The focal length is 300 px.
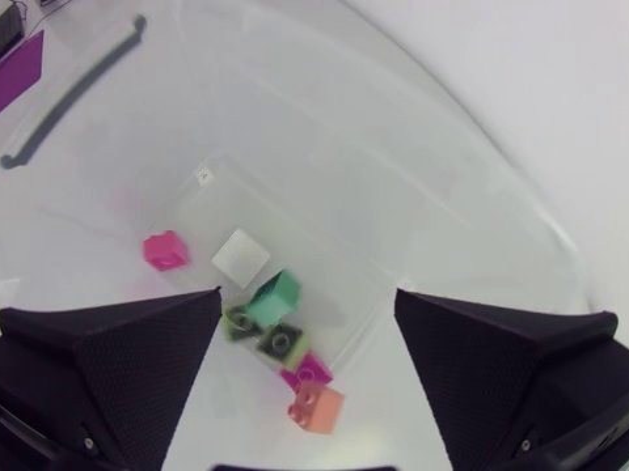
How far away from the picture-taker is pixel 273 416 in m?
0.23

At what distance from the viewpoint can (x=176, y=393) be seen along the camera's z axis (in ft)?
0.24

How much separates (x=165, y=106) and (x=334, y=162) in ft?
0.73

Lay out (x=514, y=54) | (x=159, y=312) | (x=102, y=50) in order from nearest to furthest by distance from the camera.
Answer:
1. (x=159, y=312)
2. (x=514, y=54)
3. (x=102, y=50)

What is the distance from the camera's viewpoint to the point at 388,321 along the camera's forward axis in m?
0.28

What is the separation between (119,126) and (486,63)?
496 millimetres

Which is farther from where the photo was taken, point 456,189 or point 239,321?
point 456,189

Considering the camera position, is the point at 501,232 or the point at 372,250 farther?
the point at 501,232

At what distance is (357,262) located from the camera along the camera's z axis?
0.29 meters

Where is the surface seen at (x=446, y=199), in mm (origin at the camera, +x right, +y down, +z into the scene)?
(160, -42, 336)

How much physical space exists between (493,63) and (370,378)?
42.3cm

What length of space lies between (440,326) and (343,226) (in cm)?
22.8

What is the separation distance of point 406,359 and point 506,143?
341mm

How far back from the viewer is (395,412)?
9.87 inches

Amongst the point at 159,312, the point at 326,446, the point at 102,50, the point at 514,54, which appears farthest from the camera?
the point at 102,50

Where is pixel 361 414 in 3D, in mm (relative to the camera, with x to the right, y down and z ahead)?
(44, 172, 246)

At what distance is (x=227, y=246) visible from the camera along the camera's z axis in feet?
0.90

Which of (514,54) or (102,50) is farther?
(102,50)

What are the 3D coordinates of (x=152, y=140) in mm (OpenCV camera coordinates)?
(-187, -108, 295)

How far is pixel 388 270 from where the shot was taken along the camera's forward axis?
0.29 m

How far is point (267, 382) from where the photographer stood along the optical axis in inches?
9.57

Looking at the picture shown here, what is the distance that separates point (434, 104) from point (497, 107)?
9.8cm

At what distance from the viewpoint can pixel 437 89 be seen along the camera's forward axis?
0.40m
